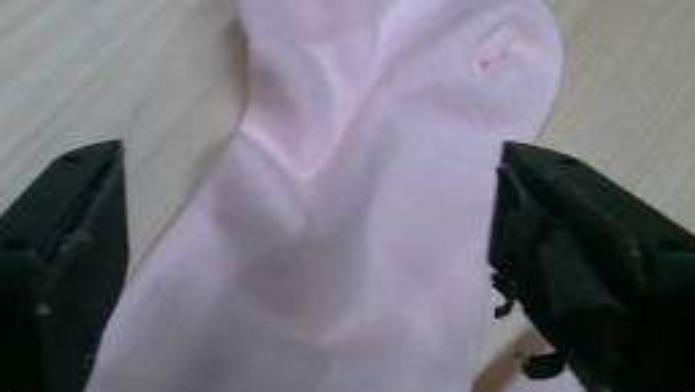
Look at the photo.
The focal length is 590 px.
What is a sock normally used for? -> Covering a foot
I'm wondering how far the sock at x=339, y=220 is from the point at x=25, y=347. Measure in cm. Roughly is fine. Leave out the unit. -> 9
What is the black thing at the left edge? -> A gripper finger
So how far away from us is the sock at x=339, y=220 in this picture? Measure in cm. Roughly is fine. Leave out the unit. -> 14
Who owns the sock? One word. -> Unknown
